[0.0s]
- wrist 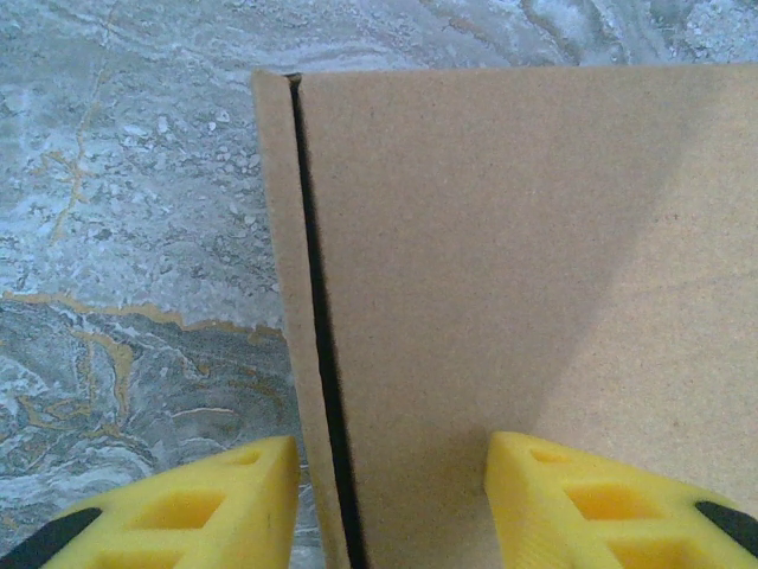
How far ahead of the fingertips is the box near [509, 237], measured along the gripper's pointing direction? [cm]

1.8

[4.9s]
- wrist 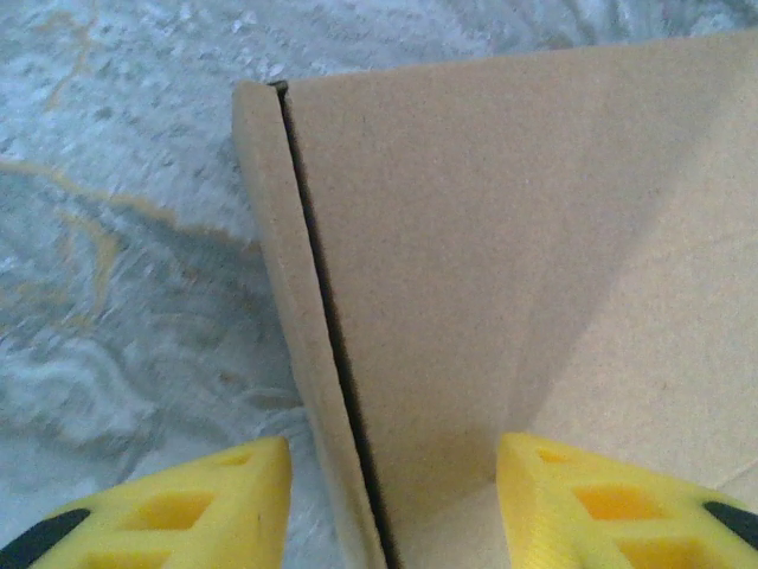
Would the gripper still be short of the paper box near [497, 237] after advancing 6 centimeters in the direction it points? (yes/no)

no

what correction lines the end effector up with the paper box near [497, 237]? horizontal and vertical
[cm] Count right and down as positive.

+2.2, -3.8

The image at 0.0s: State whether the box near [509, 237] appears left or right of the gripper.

right

